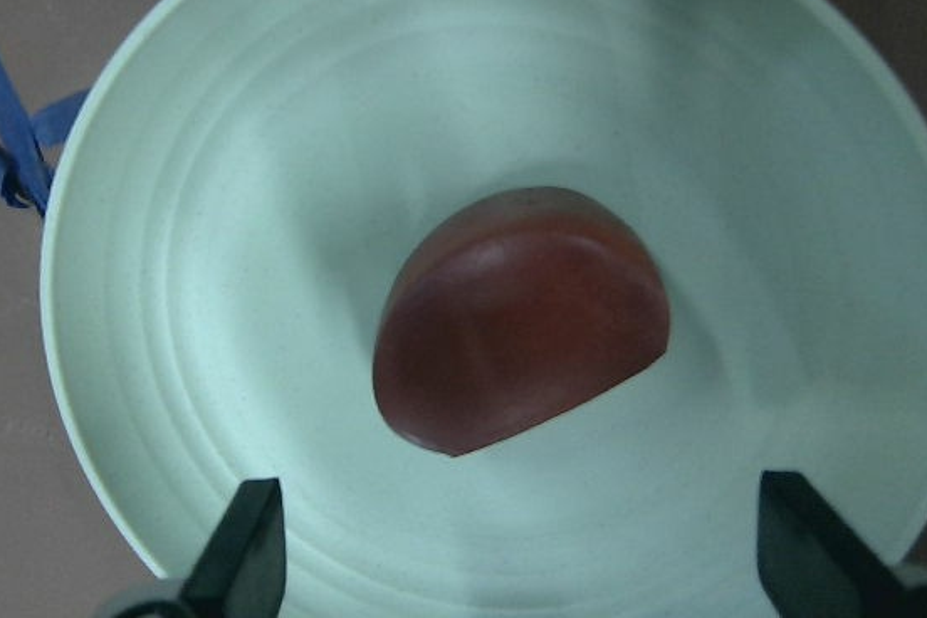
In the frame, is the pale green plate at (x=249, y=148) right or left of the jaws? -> Left
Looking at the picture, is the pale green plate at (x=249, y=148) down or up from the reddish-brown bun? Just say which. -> Up
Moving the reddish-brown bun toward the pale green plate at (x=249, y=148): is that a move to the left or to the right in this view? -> Left
